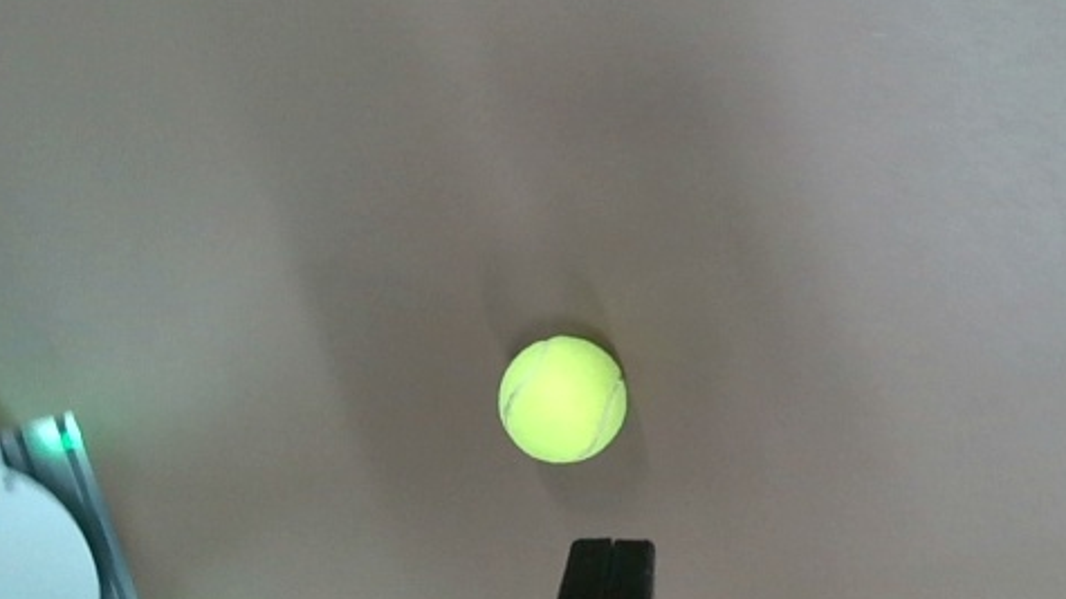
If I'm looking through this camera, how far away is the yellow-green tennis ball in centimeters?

40.3cm

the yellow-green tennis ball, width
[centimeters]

6.1cm

